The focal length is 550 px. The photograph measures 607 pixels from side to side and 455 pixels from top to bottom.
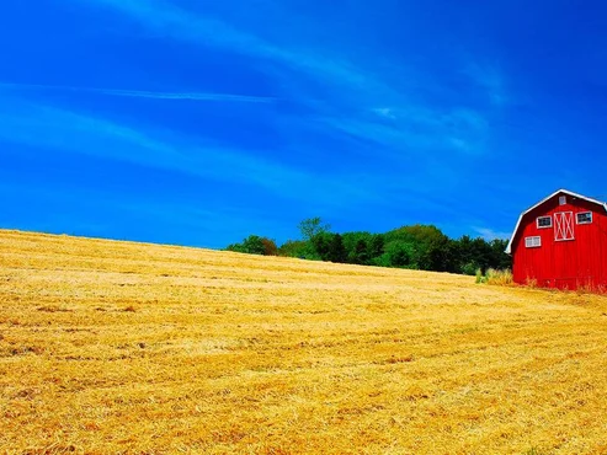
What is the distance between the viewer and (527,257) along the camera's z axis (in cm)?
3544

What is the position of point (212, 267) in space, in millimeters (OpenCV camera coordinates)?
(-3567, 1572, 21606)

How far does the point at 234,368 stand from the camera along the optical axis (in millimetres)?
8935

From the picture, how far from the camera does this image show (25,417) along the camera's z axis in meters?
6.42

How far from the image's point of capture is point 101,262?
60.1ft

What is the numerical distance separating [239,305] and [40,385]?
6.88 metres

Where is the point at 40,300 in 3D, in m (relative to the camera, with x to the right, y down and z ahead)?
(-5.56, 1.55, 11.71)

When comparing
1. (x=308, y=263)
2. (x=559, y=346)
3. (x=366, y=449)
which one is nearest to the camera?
(x=366, y=449)

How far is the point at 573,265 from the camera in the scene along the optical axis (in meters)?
33.3

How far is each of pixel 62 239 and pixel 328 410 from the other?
20.5 metres

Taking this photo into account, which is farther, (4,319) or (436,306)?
(436,306)

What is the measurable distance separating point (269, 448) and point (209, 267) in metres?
15.9

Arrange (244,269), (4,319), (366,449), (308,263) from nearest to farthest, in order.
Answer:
(366,449)
(4,319)
(244,269)
(308,263)

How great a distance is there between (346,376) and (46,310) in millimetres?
6260

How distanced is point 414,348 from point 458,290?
1256 centimetres

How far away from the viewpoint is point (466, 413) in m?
7.29

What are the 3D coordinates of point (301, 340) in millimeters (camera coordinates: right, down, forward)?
(-48, 2305, 11223)

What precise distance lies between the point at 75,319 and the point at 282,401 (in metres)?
5.32

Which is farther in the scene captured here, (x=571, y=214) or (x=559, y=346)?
(x=571, y=214)

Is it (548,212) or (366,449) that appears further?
(548,212)

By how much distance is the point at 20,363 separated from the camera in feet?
26.7

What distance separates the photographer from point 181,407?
705cm

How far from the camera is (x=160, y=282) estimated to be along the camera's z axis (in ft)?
52.1
